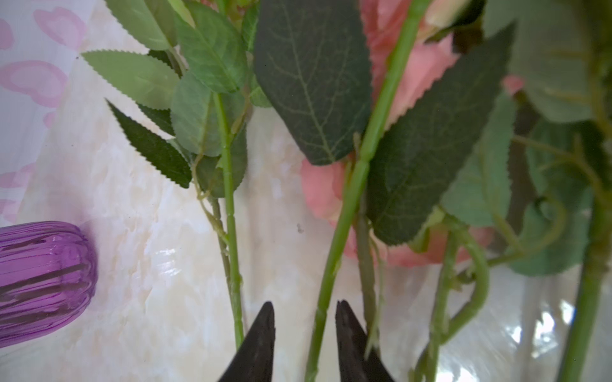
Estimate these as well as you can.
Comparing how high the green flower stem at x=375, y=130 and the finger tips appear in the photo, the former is higher.
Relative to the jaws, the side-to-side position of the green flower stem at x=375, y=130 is 22 millimeters right.
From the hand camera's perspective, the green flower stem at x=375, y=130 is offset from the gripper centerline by 74 millimeters up.
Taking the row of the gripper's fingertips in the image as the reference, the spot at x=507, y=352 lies below it.
